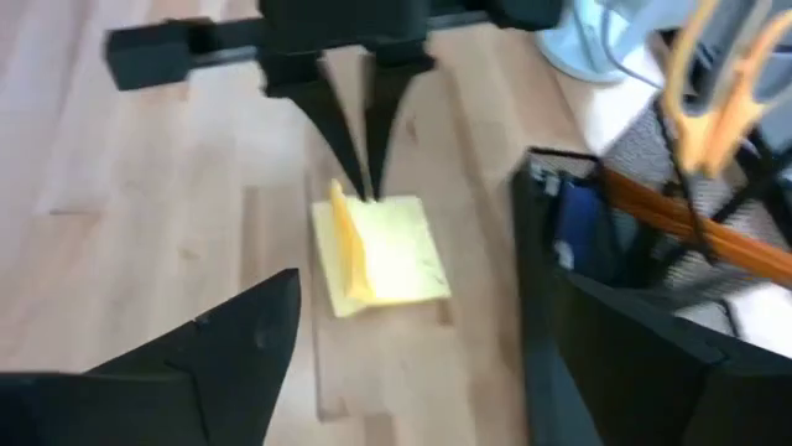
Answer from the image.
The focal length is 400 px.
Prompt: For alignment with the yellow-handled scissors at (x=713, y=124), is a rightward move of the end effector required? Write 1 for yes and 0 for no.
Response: 1

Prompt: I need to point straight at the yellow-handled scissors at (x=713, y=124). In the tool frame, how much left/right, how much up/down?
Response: Go 6.2in right and 1.1in up.

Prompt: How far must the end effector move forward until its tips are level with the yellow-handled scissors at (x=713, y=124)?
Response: 4.6in more.

